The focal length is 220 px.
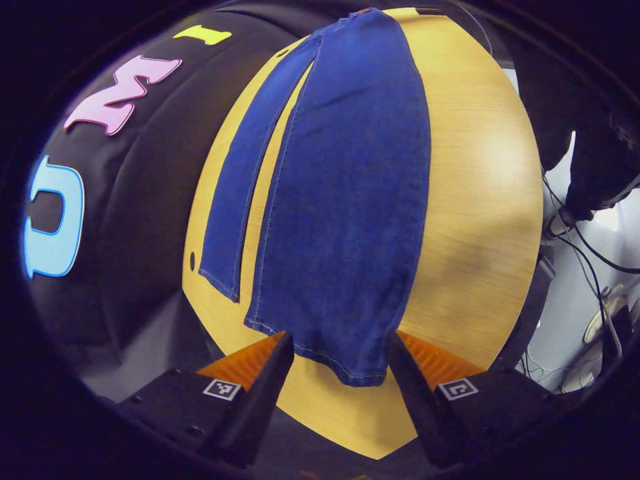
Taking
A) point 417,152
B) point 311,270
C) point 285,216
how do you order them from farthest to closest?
point 285,216
point 311,270
point 417,152

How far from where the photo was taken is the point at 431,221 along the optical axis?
0.415 feet

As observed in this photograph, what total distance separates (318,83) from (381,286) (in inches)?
12.81

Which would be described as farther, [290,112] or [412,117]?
[290,112]

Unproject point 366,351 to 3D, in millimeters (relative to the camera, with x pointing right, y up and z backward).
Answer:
(33, -95, -137)

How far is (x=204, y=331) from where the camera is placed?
556 mm

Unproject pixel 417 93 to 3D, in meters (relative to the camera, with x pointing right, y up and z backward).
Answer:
(0.084, 0.154, -0.135)

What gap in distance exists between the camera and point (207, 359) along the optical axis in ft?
1.600

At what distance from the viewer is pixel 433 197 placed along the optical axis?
0.415ft

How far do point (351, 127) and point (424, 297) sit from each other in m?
0.186

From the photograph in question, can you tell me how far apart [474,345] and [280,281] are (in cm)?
19.0

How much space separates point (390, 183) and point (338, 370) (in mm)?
180

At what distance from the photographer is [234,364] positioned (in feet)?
0.282

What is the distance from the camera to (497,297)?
90mm

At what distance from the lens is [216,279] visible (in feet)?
1.126

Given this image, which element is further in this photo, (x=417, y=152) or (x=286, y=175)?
(x=286, y=175)

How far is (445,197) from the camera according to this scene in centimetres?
12.1

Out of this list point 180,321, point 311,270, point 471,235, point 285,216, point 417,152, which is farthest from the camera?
point 180,321

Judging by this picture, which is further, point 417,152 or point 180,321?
point 180,321

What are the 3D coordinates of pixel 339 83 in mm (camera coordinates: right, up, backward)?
(18, 233, -207)

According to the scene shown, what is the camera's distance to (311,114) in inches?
9.18

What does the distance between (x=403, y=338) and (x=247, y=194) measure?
11.74 inches

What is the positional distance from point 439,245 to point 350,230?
0.071 meters
